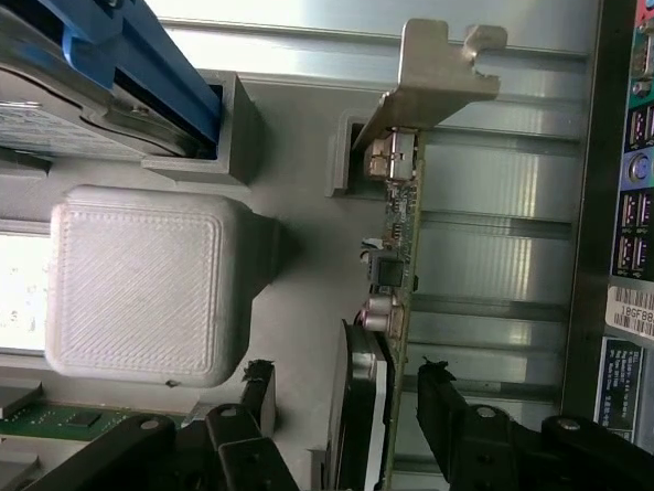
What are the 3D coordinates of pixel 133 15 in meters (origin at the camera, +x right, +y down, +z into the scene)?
(-0.039, -0.046, 0.086)

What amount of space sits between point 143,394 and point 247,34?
17.6cm

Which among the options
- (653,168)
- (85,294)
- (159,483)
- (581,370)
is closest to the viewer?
(85,294)

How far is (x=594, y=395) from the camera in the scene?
0.193 metres

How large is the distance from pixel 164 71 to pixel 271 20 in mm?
113

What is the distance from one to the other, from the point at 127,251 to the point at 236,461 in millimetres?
46

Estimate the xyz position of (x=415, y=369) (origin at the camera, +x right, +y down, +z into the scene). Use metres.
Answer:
(0.042, 0.059, 0.208)

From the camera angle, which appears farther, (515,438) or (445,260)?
(445,260)

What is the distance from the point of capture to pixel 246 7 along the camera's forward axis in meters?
0.200

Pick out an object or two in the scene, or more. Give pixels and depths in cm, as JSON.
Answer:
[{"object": "heatsink", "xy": [364, 416], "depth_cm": 12.6}]

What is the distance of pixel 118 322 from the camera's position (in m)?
0.061

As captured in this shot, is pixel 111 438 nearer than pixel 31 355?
Yes

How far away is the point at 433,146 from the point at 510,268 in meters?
0.068

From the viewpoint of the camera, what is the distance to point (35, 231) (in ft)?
0.611

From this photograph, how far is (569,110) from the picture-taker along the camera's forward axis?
7.96 inches

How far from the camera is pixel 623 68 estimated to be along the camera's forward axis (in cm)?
18.5

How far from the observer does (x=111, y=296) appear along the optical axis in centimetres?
6.1

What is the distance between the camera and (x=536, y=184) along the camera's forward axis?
0.668ft
